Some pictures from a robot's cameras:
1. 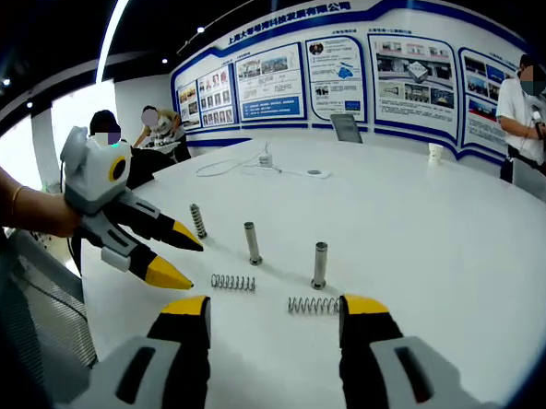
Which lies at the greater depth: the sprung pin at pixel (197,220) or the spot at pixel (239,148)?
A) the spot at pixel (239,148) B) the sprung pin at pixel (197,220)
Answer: A
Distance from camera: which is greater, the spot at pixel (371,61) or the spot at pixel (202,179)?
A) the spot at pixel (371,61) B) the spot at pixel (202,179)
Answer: A
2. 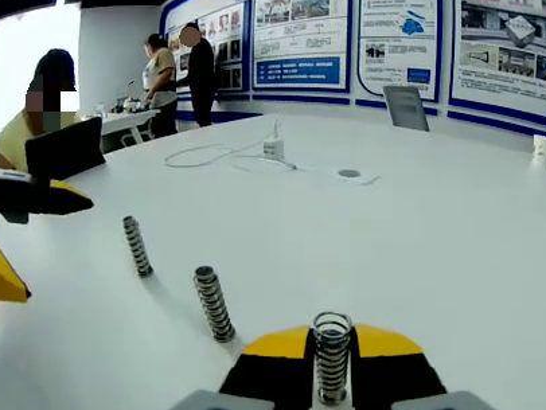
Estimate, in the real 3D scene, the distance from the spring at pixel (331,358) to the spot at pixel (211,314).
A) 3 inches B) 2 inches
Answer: A
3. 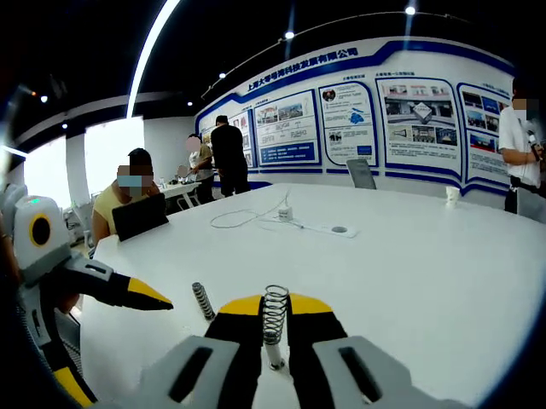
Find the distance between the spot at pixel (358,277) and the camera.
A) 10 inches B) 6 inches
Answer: A
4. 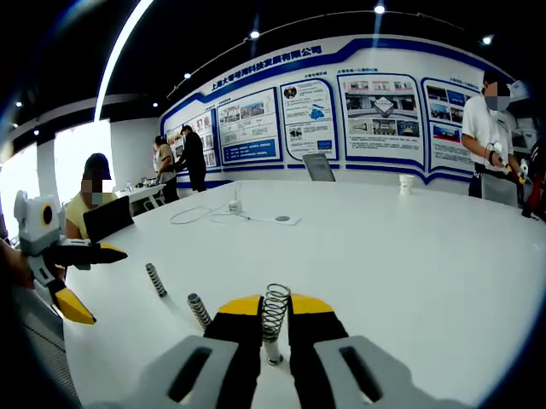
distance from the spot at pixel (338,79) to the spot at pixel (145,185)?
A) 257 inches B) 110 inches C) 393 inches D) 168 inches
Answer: B
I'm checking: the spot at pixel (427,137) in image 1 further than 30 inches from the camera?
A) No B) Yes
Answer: B
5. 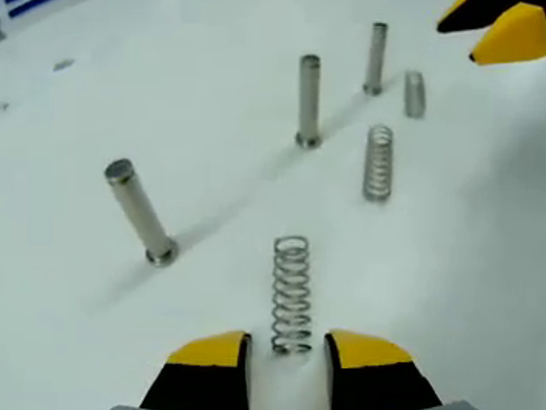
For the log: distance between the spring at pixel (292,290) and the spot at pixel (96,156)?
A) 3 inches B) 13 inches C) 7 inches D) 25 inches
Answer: C
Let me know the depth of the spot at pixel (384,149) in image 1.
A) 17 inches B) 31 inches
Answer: B
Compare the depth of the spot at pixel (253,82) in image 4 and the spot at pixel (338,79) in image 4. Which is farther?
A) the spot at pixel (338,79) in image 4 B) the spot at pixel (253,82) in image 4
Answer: B
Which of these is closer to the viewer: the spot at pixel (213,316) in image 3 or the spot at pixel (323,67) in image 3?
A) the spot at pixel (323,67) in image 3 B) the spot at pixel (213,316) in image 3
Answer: B
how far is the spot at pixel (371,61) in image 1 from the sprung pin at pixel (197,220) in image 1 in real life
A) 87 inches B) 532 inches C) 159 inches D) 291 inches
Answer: A
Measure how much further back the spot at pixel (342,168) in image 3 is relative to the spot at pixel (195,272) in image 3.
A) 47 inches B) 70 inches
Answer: B
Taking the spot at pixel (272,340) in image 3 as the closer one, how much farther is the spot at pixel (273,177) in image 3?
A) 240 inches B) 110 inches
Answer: B
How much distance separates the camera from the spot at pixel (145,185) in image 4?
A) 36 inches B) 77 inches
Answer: B
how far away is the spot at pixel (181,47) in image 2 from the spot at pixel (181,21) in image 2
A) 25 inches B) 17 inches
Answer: B
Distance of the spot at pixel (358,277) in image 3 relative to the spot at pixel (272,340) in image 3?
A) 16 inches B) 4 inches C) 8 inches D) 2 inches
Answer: C
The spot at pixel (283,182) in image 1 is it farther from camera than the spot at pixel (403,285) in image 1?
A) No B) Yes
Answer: B
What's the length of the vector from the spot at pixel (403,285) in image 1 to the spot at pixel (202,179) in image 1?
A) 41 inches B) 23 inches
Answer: B
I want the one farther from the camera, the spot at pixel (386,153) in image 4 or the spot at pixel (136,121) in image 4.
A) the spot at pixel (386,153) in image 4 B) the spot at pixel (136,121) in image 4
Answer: B
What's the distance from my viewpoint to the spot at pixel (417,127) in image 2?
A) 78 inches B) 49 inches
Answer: B
